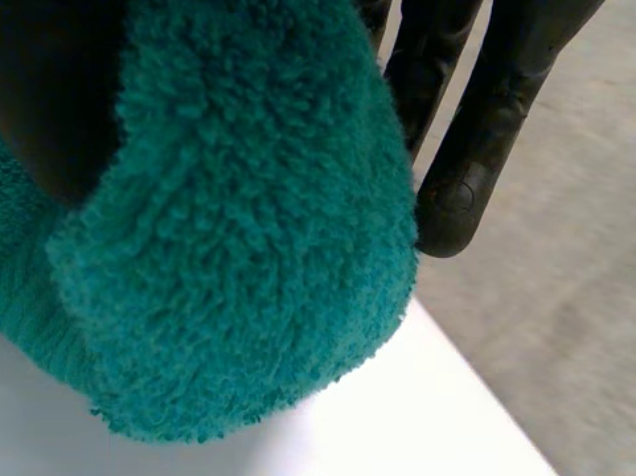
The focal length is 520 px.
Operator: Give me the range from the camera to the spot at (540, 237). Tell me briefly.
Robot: Approximately 587 millimeters.
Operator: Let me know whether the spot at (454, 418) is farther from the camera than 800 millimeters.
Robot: no
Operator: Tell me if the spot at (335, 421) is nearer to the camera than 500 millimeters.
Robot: yes
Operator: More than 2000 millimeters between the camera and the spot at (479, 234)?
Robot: no
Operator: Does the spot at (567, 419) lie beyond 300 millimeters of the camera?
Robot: yes
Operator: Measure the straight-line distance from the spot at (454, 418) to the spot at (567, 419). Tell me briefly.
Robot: 209 millimeters
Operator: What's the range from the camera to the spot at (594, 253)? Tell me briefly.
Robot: Around 555 millimeters.
